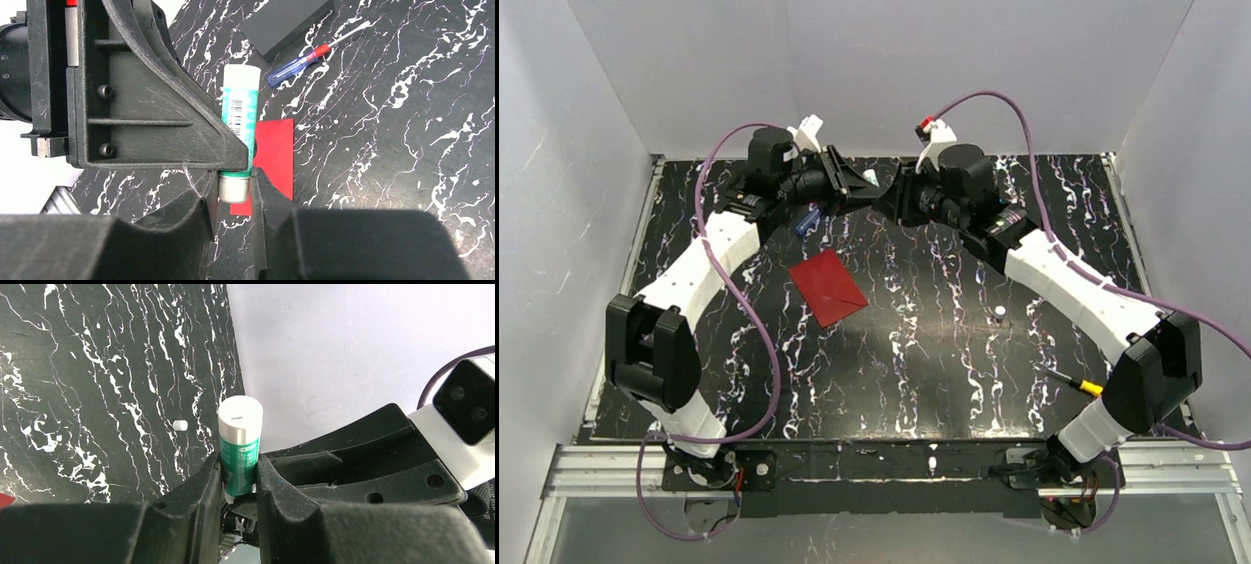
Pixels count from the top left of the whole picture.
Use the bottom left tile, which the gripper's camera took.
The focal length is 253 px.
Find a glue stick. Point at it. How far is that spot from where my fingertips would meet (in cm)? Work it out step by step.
Where the fingertips would meet: at (239, 456), depth ≈ 14.9 cm
Glue stick: at (239, 453), depth ≈ 11.9 cm
Forward = object depth - fingertip depth = 11.9 - 14.9 = -3.0 cm
Right of the fingertips ≈ 0.1 cm
Down from the fingertips ≈ -0.5 cm
Total distance = sqrt(forward^2 + right^2 + down^2) = sqrt((-3.0)^2 + 0.1^2 + (-0.5)^2) = 3.0 cm
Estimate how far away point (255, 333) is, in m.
0.712
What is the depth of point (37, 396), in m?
0.287
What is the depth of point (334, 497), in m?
0.145
